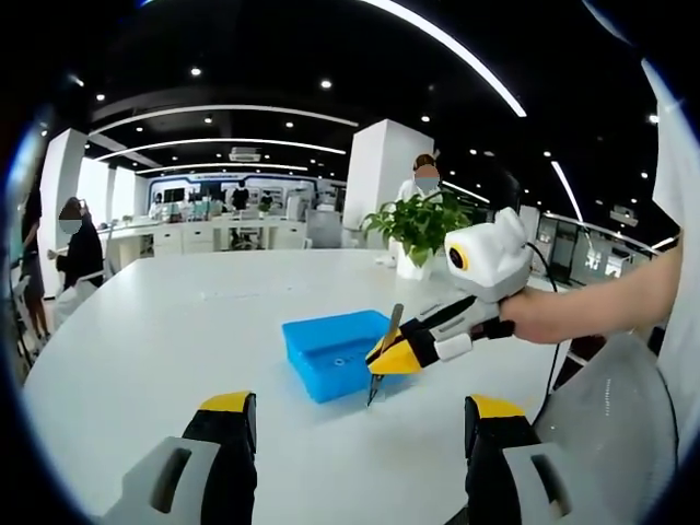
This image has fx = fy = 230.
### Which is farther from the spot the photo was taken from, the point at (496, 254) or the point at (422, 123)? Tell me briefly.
Probably the point at (422, 123).

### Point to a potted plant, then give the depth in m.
(421, 224), 0.7m

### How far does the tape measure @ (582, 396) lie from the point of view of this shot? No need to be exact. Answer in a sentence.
This photo doesn't show any tape measure.

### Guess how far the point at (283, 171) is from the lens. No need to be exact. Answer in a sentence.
It's 4.6m away.

